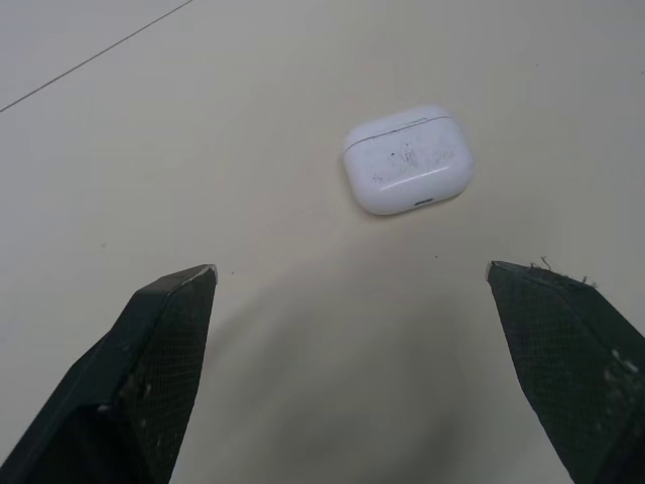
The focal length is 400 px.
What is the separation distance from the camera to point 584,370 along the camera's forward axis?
2.57 inches

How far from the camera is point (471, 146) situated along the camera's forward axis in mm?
169

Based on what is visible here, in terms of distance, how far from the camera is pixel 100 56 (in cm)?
23.2

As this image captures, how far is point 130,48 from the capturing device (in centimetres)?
23.1

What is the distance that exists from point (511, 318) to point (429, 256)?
2.52 inches

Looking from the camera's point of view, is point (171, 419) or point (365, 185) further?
point (365, 185)

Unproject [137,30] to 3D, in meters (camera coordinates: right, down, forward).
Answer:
(-0.112, -0.126, 0.235)

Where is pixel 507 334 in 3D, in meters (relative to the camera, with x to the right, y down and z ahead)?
(0.043, 0.022, 0.093)

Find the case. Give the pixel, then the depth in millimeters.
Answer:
(408, 161), 149 millimeters

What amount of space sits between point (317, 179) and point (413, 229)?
0.045 meters

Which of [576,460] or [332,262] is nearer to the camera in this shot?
[576,460]

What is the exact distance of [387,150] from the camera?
152 mm

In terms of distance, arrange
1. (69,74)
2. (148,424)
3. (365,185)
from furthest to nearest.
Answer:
(69,74) > (365,185) > (148,424)

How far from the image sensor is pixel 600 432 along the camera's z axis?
0.062 metres

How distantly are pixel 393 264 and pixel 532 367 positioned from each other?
0.076 metres

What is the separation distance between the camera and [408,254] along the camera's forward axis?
0.155 m

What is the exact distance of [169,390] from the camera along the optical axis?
0.069 m

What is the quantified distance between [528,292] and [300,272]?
87 mm
